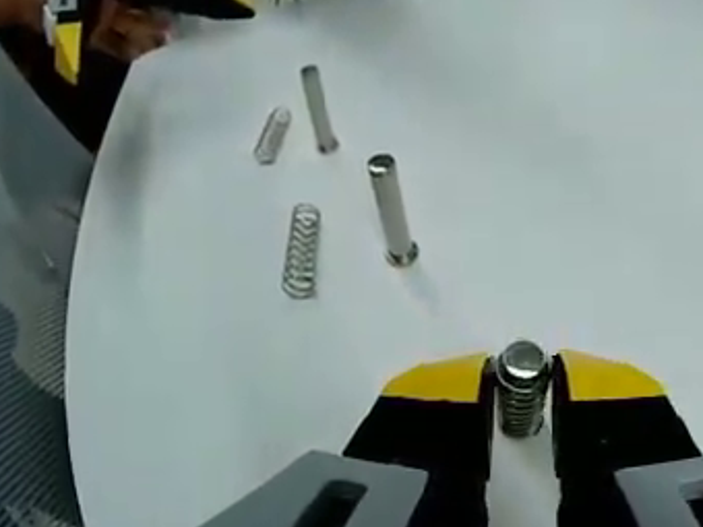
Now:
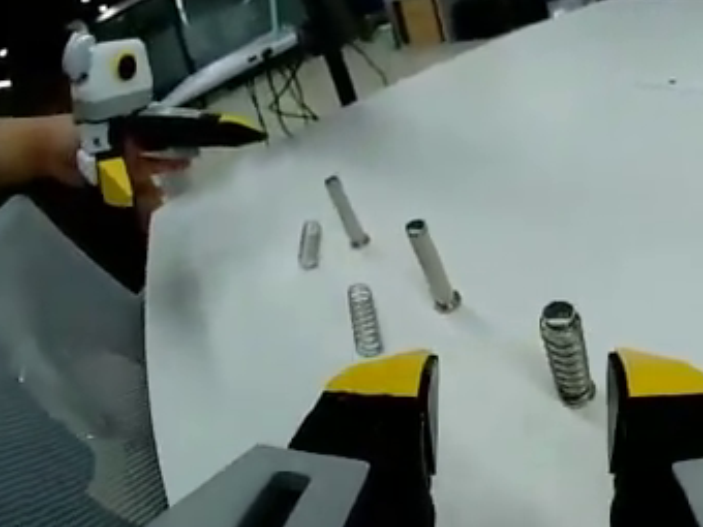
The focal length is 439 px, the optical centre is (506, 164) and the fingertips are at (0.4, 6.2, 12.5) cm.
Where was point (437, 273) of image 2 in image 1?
[396, 219]
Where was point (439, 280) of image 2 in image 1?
[397, 227]
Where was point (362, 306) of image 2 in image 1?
[306, 230]
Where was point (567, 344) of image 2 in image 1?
[528, 399]
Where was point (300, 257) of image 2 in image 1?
[258, 148]
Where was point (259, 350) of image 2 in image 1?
[186, 252]
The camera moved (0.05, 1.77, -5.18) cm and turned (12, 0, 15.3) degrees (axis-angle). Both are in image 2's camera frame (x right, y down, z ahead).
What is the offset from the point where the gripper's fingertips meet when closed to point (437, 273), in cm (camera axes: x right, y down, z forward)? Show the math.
Same point in image 1: (396, 219)
Lens distortion: small
With the camera's turn undone = (396, 219) rotated by (-12, 0, -15.3) degrees = (422, 345)
Disparity in y = 345 - 273 = 72 px
Pixels from centre = 345 - 164 = 181 px
Depth = (focal length * move down - pixels from centre * move ahead) / disparity = (439 * 1.77 - 181 * (-5.18)) / 72 = (777.03 - (-937.58)) / 72 = 1714.61 / 72 = 23.8 cm
Right of the camera: about -3.9 cm
Down from the camera: about 6.1 cm
Offset = (right, down, depth) - fingertips = (-3.9, 6.1, 23.8) - (0.4, 6.2, 12.5) = (-4.3, -0.1, 11.3) cm
If I closed now, would that point be between the fingertips? no
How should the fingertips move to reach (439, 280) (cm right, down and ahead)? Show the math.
Same point in image 1: (397, 227)
Lens distortion: small
With the camera's turn undone = (397, 227) rotated by (-12, 0, -15.3) degrees = (425, 353)
Disparity in y = 353 - 280 = 73 px
Pixels from centre = 353 - 164 = 189 px
Depth = (focal length * move down - pixels from centre * move ahead) / disparity = (439 * 1.77 - 189 * (-5.18)) / 73 = (777.03 - (-979.02)) / 73 = 1756.05 / 73 = 24.1 cm
Right of the camera: about -3.8 cm
Down from the camera: about 6.5 cm
Offset = (right, down, depth) - fingertips = (-3.8, 6.5, 24.1) - (0.4, 6.2, 12.5) = (-4.2, 0.3, 11.6) cm
If I closed now, would that point be between the fingertips? no
